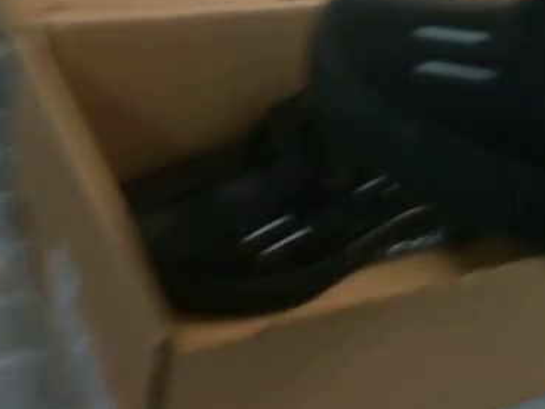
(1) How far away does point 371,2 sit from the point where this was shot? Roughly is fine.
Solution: 28 cm
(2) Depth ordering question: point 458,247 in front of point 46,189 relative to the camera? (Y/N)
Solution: N
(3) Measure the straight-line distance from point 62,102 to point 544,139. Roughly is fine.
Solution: 25 cm
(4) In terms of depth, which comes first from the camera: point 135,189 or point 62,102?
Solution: point 62,102
